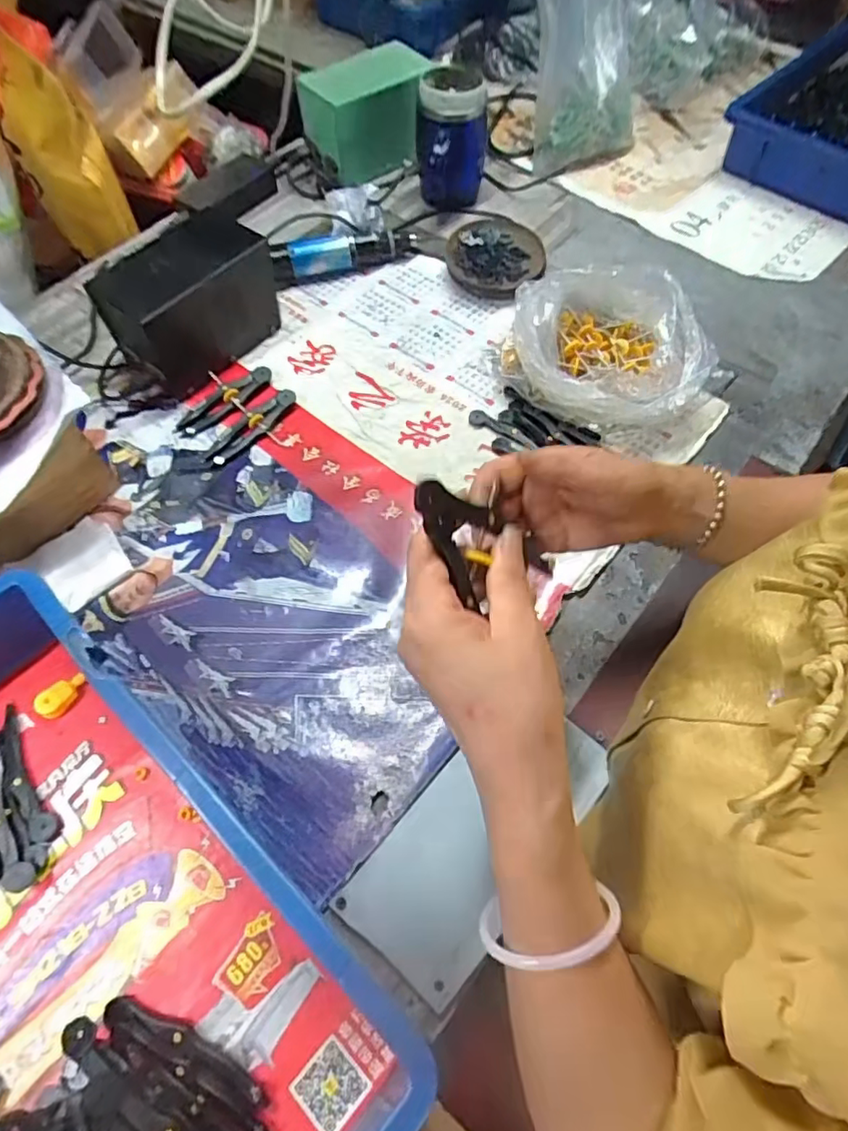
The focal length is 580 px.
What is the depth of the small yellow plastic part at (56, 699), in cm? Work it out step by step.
Endpoints: (34, 713), (85, 680)
Real size ≈ 4.8 cm
Apparent size = √((85 − 34)² + (713 − 680)²) = 61 px
Distance = focal length × real size / apparent size = 580 × 4.8 / 61 = 45.6 cm
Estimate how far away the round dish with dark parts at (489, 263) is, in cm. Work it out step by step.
Endpoints: (444, 258), (546, 258)
Real size ≈ 12.5 cm
Apparent size = 546 − 444 = 102 px
Distance = focal length × real size / apparent size = 580 × 12.5 / 102 = 71.1 cm
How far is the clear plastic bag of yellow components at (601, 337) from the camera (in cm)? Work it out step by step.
Endpoints: (512, 346), (714, 346)
Real size ≈ 20.1 cm
Apparent size = 714 − 512 = 202 px
Distance = focal length × real size / apparent size = 580 × 20.1 / 202 = 57.7 cm
